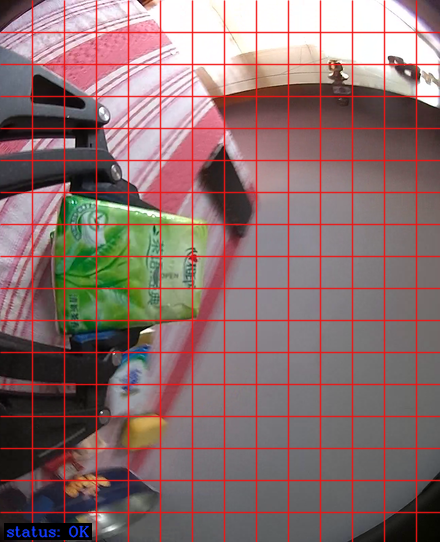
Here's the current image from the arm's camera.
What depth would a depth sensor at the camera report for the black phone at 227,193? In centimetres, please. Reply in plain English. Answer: The distance between the camera and the black phone at 227,193 comes out to 30.3 centimetres.
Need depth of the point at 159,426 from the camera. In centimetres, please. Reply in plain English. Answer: The camera sees the point at 159,426 at a depth of 23.2 centimetres.
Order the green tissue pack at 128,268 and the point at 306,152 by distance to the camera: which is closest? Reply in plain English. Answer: Weighing the green tissue pack at 128,268 against the point at 306,152 for camera distance, the nearer is the green tissue pack at 128,268.
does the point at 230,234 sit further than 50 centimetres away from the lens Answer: Nope.
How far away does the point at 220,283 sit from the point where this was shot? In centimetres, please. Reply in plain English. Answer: The camera sees the point at 220,283 at a depth of 35.7 centimetres.
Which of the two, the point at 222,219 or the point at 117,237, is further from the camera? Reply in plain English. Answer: In this photo, of the point at 222,219 and the point at 117,237, the more distant one is the point at 222,219.
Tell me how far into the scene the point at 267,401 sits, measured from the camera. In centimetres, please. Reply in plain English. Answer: The distance between the camera and the point at 267,401 comes out to 27.5 centimetres.
